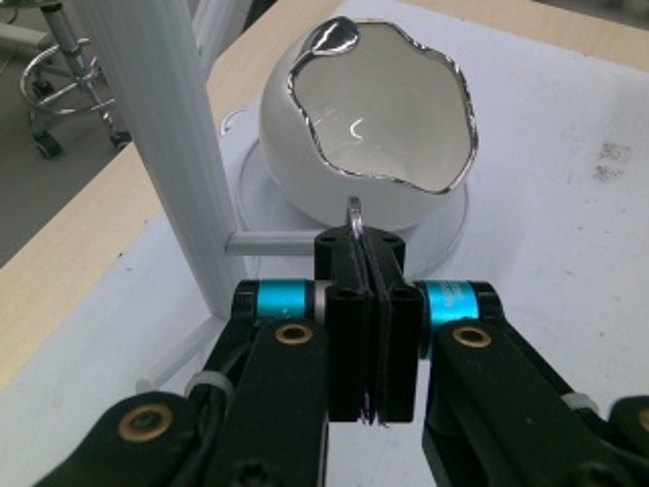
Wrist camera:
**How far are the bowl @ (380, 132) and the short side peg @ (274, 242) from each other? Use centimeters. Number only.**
21.0

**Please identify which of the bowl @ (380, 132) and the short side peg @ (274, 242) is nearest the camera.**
short side peg

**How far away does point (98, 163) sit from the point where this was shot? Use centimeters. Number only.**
120.5

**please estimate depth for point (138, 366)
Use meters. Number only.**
0.257

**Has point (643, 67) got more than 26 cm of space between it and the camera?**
Yes

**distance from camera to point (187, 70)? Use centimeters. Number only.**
9.2

